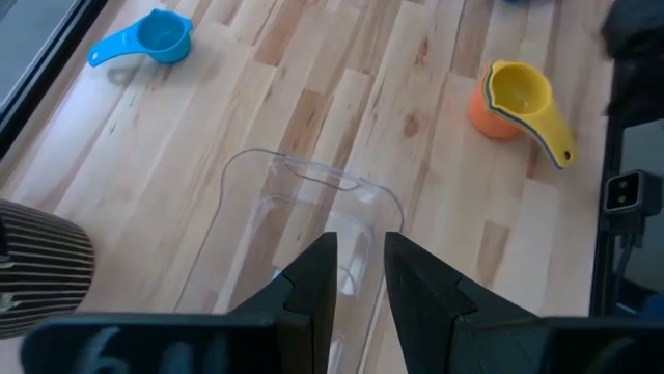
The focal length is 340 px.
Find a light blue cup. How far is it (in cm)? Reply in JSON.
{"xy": [156, 36], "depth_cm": 44.5}
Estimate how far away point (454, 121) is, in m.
0.45
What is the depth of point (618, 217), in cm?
38.9
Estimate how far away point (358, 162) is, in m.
0.42
